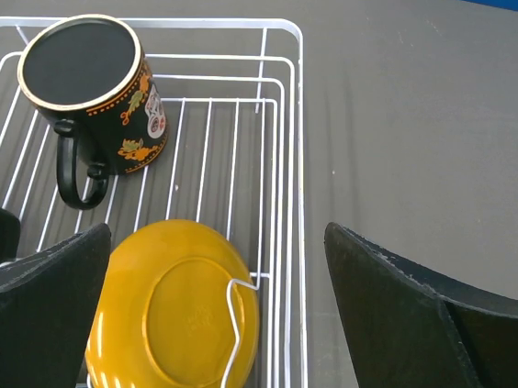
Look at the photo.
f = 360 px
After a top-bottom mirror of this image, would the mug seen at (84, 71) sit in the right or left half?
Left

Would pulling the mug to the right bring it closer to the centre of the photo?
Yes

